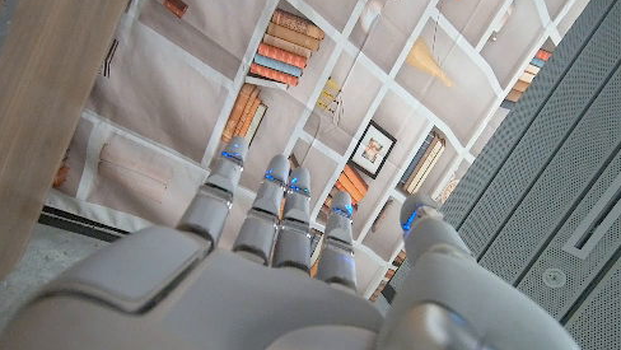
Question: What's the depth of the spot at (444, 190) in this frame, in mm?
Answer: Somewhere near 819 millimetres.

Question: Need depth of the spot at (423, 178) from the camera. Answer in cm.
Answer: The spot at (423, 178) sits about 78.9 centimetres away.

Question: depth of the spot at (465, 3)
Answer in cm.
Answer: Roughly 66.9 centimetres.

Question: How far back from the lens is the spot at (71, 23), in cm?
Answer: Its depth is about 38.7 centimetres.

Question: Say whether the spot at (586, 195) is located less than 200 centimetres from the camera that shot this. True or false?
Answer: True.

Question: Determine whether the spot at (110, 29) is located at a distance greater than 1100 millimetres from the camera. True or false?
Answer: False.

